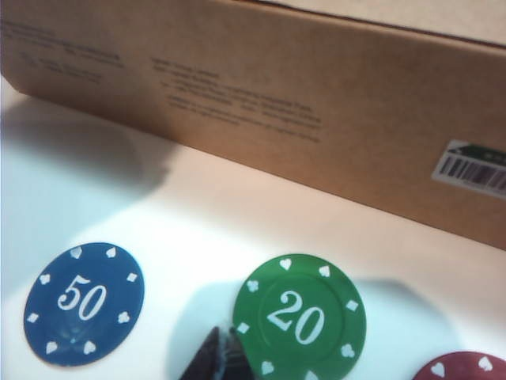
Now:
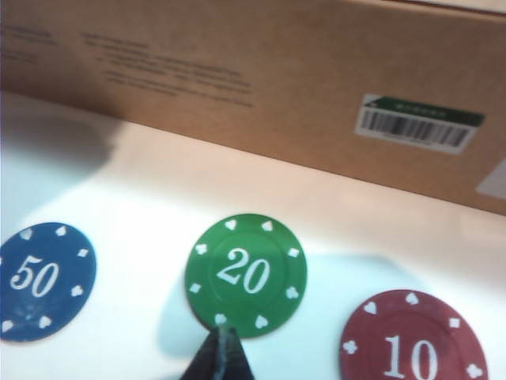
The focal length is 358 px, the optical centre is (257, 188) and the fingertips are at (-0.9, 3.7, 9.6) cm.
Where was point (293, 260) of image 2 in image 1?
[351, 314]
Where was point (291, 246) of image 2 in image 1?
[349, 298]
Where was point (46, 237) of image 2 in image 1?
[96, 257]
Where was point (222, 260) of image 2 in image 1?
[274, 301]
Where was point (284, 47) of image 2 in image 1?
[368, 86]
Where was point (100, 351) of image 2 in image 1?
out of view
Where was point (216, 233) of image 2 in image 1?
[269, 270]
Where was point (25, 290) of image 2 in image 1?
[72, 311]
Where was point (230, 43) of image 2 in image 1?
[308, 78]
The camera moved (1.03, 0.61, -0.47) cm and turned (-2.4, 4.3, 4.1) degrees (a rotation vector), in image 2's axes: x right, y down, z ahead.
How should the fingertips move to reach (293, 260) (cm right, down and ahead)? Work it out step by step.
Match in image 1: (351, 314)
Lens distortion: small
With the camera's turn undone = (351, 314) rotated by (2.4, -4.3, -4.1) degrees = (330, 290)
Parallax in x = 330 − 293 = 37 px
Pixels from centre = 330 − 257 = 73 px
Depth = (focal length × move right − pixels from centre × move ahead) ÷ parallax = (358 × 1.03 − 73 × (-0.47)) ÷ 37 = (368.74 − (-34.31)) ÷ 37 = 403.05 ÷ 37 = 10.9 cm
Right of the camera = (x − centre x) × depth ÷ focal length = (293 − 257) × 10.9 ÷ 358 = 1.1 cm
Down from the camera = (y − centre y) × depth ÷ focal length = (260 − 188) × 10.9 ÷ 358 = 2.2 cm
Offset = (right, down, depth) − fingertips = (1.1, 2.2, 10.9) − (-0.9, 3.7, 9.6) = (2.0, -1.5, 1.3) cm
If I closed now, would that point be between the fingertips? no
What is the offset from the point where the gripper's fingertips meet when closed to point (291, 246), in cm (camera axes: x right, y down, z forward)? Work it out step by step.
Match in image 1: (349, 298)
Lens distortion: small
With the camera's turn undone = (349, 298) rotated by (2.4, -4.3, -4.1) degrees = (327, 274)
Parallax in x = 327 − 291 = 36 px
Pixels from centre = 327 − 257 = 70 px
Depth = (focal length × move right − pixels from centre × move ahead) ÷ parallax = (358 × 1.03 − 70 × (-0.47)) ÷ 36 = (368.74 − (-32.9)) ÷ 36 = 401.64 ÷ 36 = 11.2 cm
Right of the camera = (x − centre x) × depth ÷ focal length = (291 − 257) × 11.2 ÷ 358 = 1.1 cm
Down from the camera = (y − centre y) × depth ÷ focal length = (246 − 188) × 11.2 ÷ 358 = 1.8 cm
Offset = (right, down, depth) − fingertips = (1.1, 1.8, 11.2) − (-0.9, 3.7, 9.6) = (2.0, -1.9, 1.6) cm
If I closed now, would that point be between the fingertips? no
